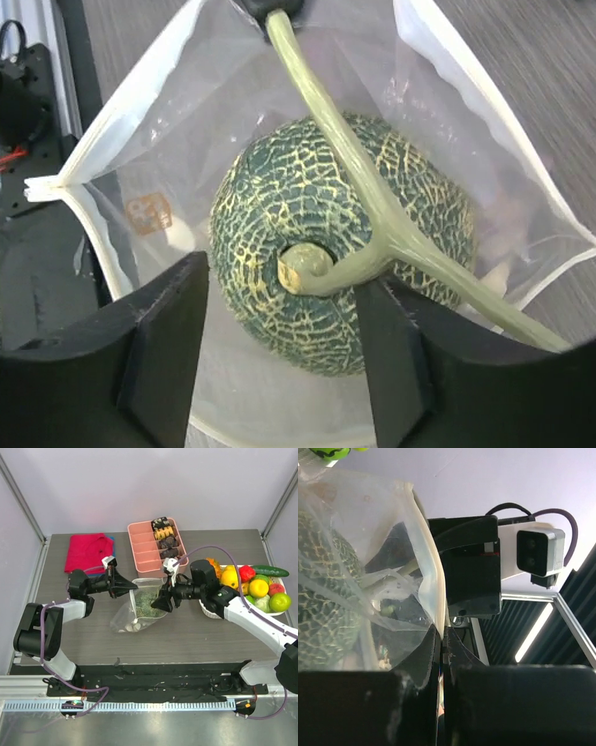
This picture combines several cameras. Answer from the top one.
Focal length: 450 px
- 3D dist the point at (578, 276) to the melon at (344, 222): 25.4 cm
- 3D dist the point at (288, 54) to the point at (241, 227): 5.9 cm
- 3D dist the point at (595, 16) to the point at (63, 65): 51.8 cm
- 3D dist the point at (361, 421) to the point at (506, 4): 35.9 cm
- the point at (241, 227) or the point at (595, 16) nearer camera: the point at (241, 227)
- the point at (288, 54) or the point at (506, 4) in front: the point at (288, 54)
